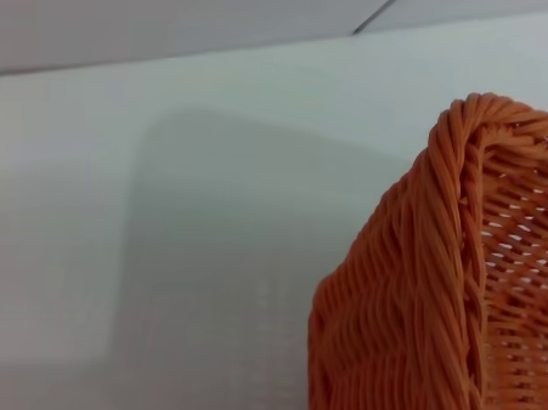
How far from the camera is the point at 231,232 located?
1.068ft

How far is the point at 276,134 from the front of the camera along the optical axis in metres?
0.355

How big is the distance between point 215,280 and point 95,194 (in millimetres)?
62

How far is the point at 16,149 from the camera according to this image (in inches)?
11.43

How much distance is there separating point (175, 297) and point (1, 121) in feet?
0.326

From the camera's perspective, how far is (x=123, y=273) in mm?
295

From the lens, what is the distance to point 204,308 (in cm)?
30.7

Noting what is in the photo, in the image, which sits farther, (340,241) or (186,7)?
(340,241)

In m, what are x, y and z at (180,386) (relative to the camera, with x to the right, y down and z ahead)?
(-0.037, 0.072, 0.291)

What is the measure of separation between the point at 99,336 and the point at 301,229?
0.356 ft

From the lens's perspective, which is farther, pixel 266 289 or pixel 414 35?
pixel 414 35

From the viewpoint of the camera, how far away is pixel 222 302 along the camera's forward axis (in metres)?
0.312

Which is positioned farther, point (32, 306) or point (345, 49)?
point (345, 49)

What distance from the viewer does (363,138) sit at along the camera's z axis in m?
0.380

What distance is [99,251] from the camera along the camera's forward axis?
293 millimetres

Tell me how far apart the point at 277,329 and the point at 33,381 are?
105mm

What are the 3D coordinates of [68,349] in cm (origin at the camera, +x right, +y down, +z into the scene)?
(-7.7, 5.4, 27.5)

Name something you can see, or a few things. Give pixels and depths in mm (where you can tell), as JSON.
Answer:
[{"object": "table", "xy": [101, 218], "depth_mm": 298}, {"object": "basket", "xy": [428, 328]}]
